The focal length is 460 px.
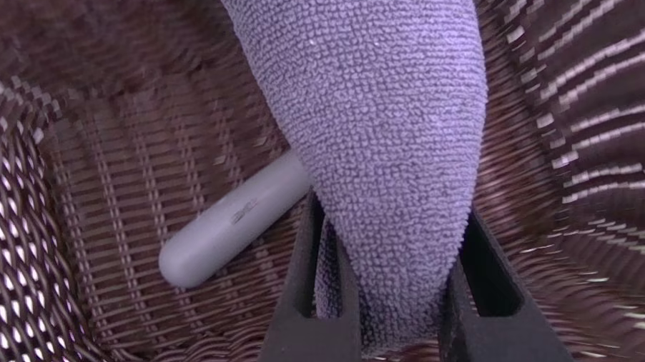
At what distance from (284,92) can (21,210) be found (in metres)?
0.18

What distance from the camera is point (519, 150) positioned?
0.706ft

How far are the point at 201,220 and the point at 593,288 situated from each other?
0.541 ft

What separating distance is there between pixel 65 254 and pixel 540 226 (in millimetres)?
228

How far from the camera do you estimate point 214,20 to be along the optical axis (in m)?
0.21

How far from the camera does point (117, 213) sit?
230mm

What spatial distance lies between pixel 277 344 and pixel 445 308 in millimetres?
37

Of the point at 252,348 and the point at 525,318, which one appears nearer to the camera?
the point at 525,318

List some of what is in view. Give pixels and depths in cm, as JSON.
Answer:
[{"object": "peeler", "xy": [234, 219], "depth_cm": 20.9}, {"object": "rolled grey cloth", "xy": [370, 91], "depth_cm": 8.6}]

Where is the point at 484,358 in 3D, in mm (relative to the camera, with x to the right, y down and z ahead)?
(27, 29, 74)

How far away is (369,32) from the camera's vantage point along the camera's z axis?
3.34 inches

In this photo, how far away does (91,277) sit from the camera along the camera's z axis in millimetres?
228

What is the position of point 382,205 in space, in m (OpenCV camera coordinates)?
(0.012, 0.005, 0.089)

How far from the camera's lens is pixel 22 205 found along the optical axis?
218mm

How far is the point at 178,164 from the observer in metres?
0.23

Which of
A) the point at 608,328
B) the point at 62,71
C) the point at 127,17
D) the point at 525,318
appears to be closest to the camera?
the point at 525,318

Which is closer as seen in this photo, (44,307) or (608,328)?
(608,328)

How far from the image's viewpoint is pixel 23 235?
21.4 cm
